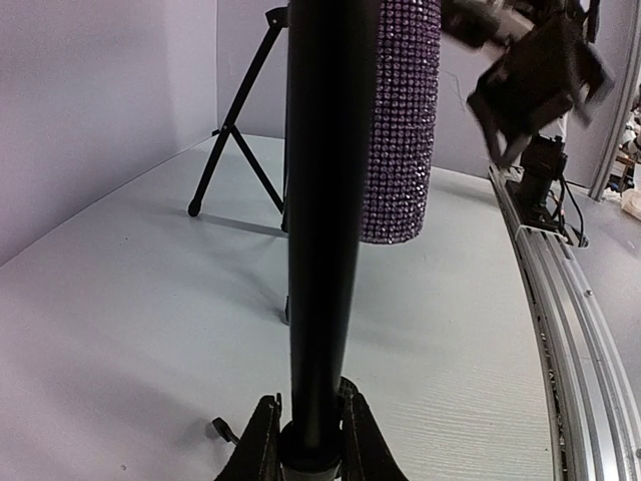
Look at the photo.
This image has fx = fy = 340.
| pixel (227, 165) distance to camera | 0.685 m |
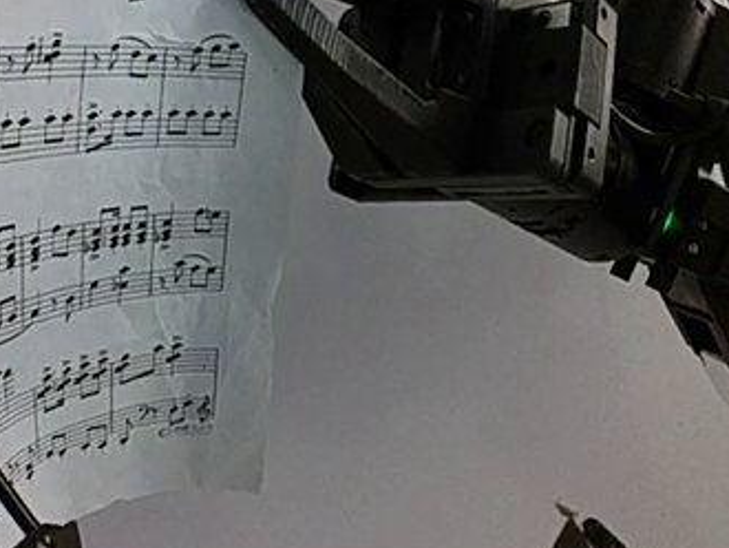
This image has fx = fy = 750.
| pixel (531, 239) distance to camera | 0.485 m |
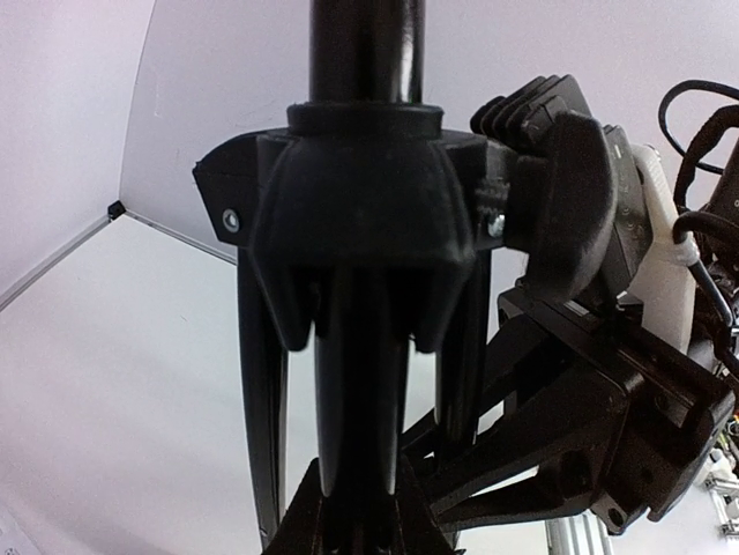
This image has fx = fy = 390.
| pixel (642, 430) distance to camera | 0.091 m |
